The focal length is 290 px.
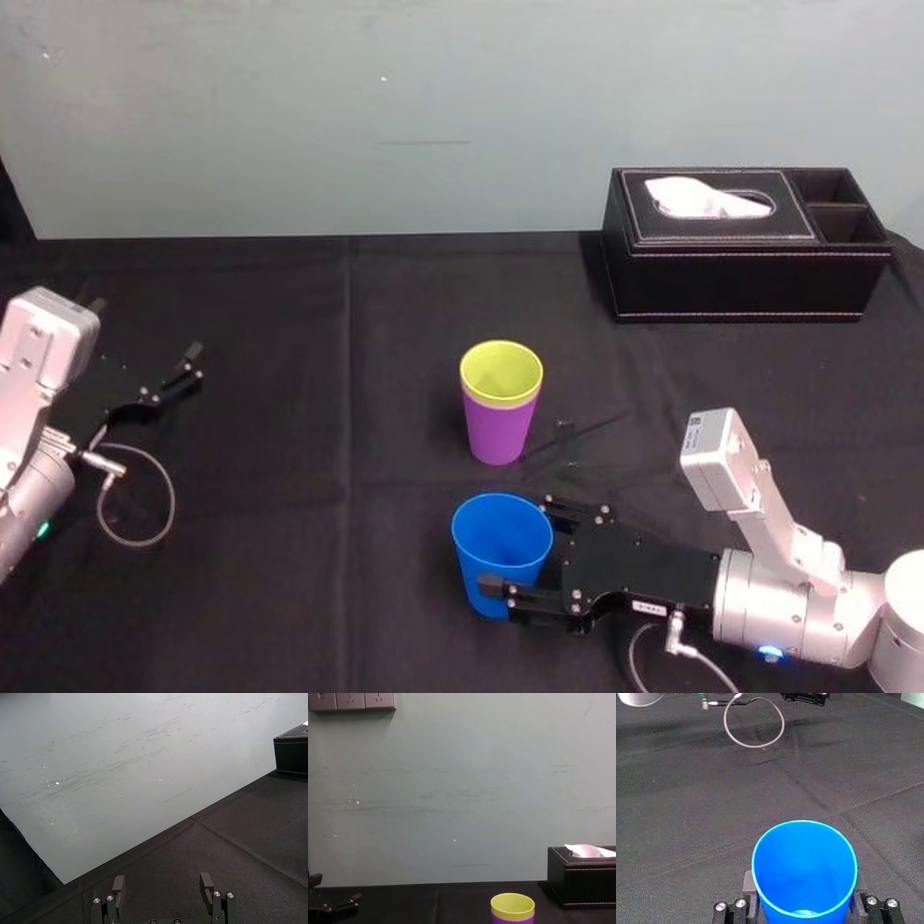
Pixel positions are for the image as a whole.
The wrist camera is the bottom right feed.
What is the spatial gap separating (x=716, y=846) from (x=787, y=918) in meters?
0.156

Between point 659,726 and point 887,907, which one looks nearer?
point 887,907

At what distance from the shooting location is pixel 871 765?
39.5cm

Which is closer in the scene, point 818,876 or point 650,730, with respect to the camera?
point 818,876

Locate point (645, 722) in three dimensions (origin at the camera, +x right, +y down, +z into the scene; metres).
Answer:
(-0.245, -0.171, 0.571)

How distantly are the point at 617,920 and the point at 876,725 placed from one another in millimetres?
470

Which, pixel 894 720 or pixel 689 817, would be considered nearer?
pixel 689 817

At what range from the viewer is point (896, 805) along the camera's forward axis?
1.058 ft

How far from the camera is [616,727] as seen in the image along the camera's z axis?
557mm

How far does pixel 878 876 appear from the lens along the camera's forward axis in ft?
0.815

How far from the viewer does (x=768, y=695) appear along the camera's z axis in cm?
66.2

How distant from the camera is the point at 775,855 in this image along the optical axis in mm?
183

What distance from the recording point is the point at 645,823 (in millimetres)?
326

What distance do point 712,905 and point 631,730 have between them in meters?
0.434

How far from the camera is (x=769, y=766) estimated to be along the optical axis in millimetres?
409

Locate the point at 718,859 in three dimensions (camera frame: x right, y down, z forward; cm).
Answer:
(-4.8, 4.7, 27.7)

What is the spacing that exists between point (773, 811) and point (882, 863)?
0.129 m
